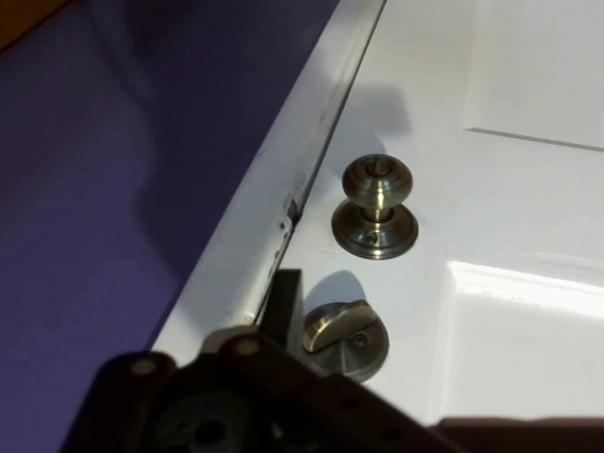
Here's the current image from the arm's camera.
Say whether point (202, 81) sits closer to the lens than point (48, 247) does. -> no
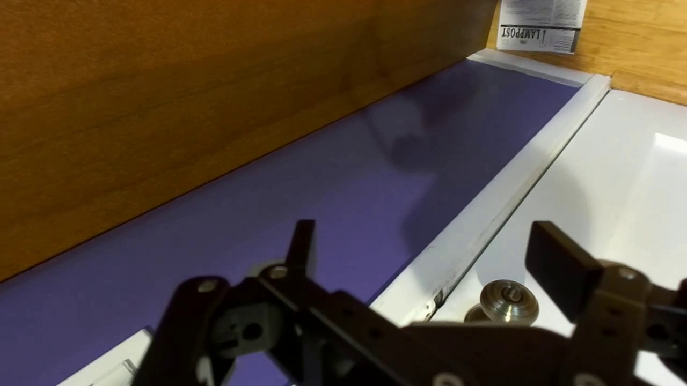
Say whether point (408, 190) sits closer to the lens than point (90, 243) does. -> no
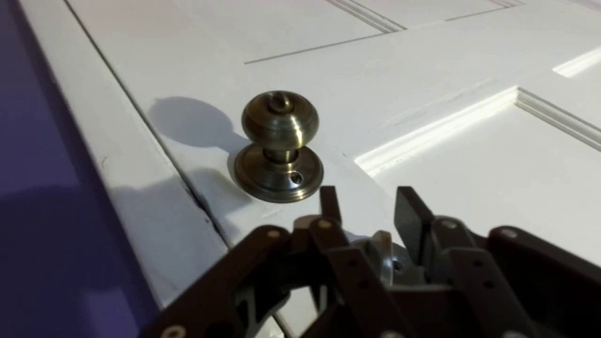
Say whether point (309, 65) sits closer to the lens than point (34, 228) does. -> no
